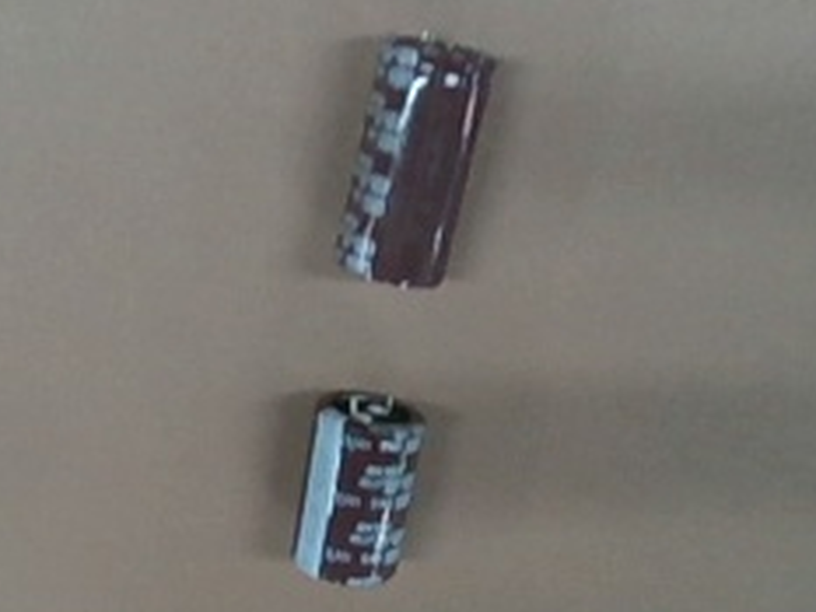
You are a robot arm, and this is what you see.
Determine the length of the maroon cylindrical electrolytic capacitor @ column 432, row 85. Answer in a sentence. It measures roughly 6.1 centimetres.
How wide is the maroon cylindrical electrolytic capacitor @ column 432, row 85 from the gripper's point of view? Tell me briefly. Something like 2.7 centimetres.
